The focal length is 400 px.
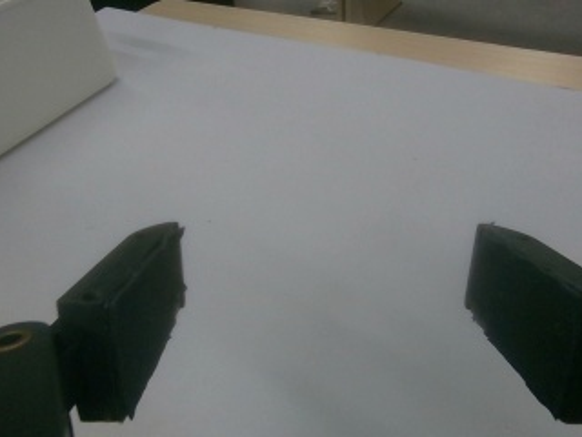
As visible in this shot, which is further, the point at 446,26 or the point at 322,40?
the point at 446,26

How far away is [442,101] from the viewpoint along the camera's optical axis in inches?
11.84

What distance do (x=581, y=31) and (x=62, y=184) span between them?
216.1 cm

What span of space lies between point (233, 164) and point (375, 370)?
167mm

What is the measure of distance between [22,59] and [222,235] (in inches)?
8.85

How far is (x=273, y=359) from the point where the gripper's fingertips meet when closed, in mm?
94

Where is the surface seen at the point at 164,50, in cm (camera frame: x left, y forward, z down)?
(13.3, 41.5, -17.7)

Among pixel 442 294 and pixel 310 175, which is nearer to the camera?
pixel 442 294

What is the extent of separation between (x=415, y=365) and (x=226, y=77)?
0.292 metres

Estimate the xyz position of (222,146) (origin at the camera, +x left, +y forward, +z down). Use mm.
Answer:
(51, 294, -53)

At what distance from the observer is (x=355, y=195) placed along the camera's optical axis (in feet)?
0.809

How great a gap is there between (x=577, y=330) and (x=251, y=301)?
15.6 centimetres

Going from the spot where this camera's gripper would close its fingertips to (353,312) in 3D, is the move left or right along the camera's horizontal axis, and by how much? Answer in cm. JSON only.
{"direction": "right", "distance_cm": 2.2}

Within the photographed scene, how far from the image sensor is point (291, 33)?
0.457 m

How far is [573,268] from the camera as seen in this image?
0.246 ft

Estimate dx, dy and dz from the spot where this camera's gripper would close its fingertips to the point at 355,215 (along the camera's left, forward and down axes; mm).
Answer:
(-30, 123, -8)

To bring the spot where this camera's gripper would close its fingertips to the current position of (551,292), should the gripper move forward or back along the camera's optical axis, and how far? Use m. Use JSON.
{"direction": "back", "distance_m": 0.040}

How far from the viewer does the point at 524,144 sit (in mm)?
260

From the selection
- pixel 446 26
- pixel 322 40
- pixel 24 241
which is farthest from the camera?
pixel 446 26

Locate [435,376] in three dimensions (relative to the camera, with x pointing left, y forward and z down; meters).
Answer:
(-0.063, 0.171, 0.068)

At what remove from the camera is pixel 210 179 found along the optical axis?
271 millimetres

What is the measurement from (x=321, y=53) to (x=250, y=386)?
11.99 inches

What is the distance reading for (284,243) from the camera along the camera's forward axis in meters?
0.228

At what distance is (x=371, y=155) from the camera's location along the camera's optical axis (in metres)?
0.270

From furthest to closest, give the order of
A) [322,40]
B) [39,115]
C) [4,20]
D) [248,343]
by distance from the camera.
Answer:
[322,40] > [39,115] > [4,20] > [248,343]

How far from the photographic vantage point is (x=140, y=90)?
0.364 m

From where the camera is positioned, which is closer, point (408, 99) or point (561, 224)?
point (561, 224)
